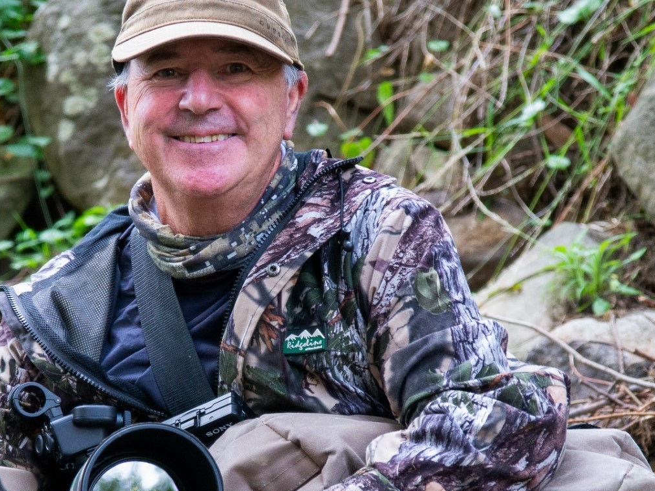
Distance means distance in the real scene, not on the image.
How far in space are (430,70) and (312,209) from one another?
2.49 meters

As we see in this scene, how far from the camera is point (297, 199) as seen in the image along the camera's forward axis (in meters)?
2.16

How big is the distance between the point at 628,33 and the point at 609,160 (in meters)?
0.54

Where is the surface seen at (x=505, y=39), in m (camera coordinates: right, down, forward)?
(0.75, -0.87, 4.19)

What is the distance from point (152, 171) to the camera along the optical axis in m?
2.17

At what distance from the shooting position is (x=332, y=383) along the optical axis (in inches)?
79.6

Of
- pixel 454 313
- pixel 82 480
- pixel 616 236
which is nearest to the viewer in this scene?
pixel 82 480

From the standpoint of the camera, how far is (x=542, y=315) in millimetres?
3326

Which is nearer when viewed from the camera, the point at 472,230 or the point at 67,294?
the point at 67,294

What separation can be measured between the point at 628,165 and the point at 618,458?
1707 mm

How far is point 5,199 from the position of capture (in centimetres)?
451

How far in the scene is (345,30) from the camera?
15.1ft

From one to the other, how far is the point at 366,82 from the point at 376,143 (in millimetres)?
457

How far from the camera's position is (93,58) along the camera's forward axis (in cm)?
444

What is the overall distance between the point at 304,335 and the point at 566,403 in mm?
528

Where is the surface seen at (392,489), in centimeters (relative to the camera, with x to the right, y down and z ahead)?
(12, 44, 175)

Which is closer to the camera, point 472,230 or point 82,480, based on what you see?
point 82,480

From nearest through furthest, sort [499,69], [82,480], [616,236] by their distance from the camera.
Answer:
[82,480] → [616,236] → [499,69]

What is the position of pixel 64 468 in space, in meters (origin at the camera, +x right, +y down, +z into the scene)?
(-0.53, 0.45, 1.93)

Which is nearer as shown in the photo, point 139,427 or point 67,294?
point 139,427

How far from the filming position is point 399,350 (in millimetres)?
1909

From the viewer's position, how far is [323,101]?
446cm

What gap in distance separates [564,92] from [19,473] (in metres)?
2.88
